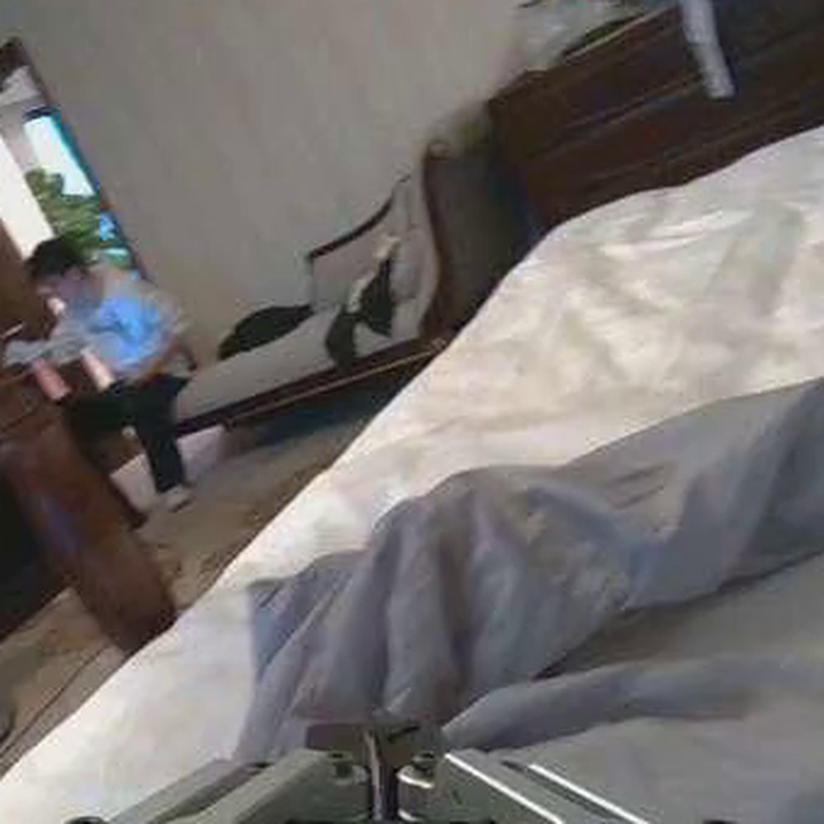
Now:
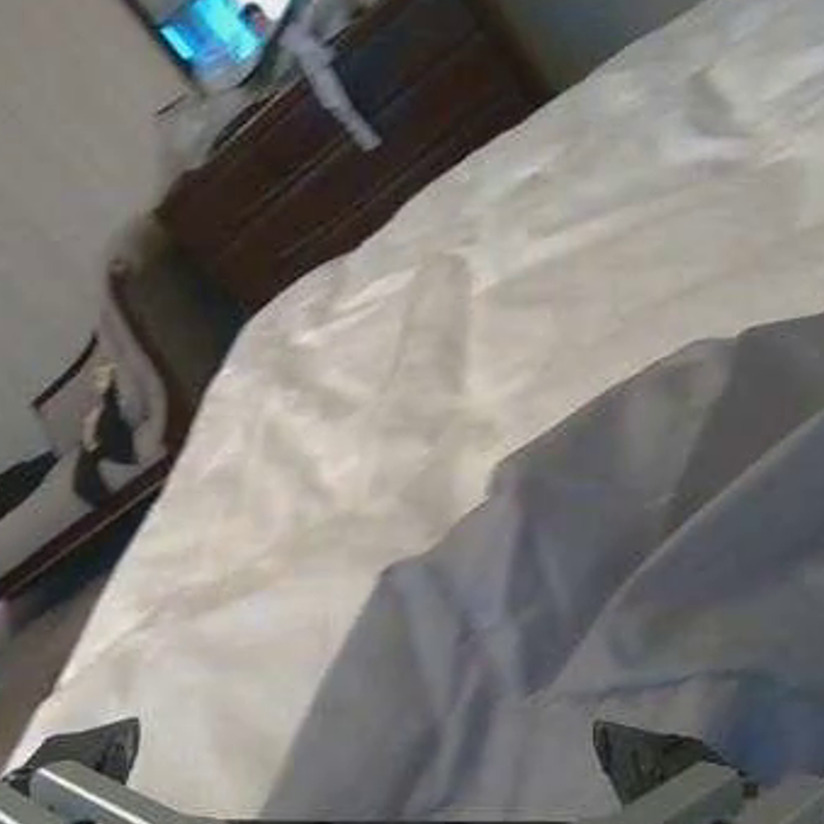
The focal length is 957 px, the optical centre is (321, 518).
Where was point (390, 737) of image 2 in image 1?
[686, 487]
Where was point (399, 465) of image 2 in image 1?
[697, 361]
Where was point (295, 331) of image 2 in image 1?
[608, 243]
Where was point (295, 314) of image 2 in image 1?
[611, 228]
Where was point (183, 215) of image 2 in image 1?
[512, 112]
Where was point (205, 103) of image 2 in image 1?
[571, 6]
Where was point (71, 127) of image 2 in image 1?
[431, 0]
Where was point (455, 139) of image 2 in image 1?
[812, 107]
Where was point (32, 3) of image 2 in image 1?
out of view
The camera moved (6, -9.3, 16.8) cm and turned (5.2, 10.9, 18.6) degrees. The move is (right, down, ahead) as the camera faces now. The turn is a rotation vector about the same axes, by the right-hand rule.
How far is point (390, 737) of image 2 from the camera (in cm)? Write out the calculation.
Same point in image 1: (686, 487)
Lens distortion: small
Corrected for the turn = (686, 487) rotated by (-5.2, -10.9, -18.6) degrees = (478, 492)
Shift in y = 492 - 737 = -245 px
Pixels from centre = 492 - 518 = -26 px
Depth = (focal length * move down - pixels from centre * move ahead) / shift = (957 * (-9.3) - (-26) * 16.8) / (-245) = (-8900.1 - (-436.8)) / (-245) = -8463.3 / (-245) = 34.5 cm
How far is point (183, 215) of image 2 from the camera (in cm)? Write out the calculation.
Same point in image 1: (512, 112)
Lens distortion: small
Corrected for the turn = (512, 112) rotated by (-5.2, -10.9, -18.6) degrees = (208, 203)
Shift in x = 208 - 183 = 25 px
Pixels from centre = 208 - 321 = -113 px
Depth = (focal length * move right - pixels from centre * move ahead) / shift = (957 * 6 - (-113) * 16.8) / 25 = (5742 - (-1898.4)) / 25 = 7640.4 / 25 = 305.6 cm
